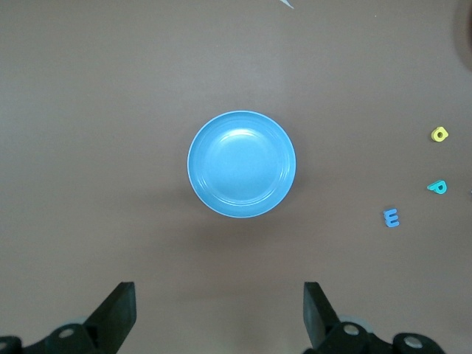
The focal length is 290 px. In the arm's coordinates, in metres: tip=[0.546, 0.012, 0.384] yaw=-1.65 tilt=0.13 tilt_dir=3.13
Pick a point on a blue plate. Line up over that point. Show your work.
Blue plate: pixel (241, 154)
Spot straight below the gripper: (230, 169)
Gap right in the image ≈ 0.021 m
Gap up in the image ≈ 0.029 m
Image right, in the arm's axes = (cos(yaw), sin(yaw)) = (cos(-1.65), sin(-1.65)) = (-0.079, -0.997)
Image up, in the arm's axes = (-sin(yaw), cos(yaw)) = (0.997, -0.079)
Move = gap right · image right + gap up · image up = 0.021 · (-0.079, -0.997) + 0.029 · (0.997, -0.079) = (0.027, -0.023) m
New position = tip + move = (0.546, 0.012) + (0.027, -0.023) = (0.573, -0.011) m
Length of the move = √(0.027² + (-0.023)²) = 0.035 m
Lined up before the move (within 0.02 m)? 0.035 ≥ 0.02, so no
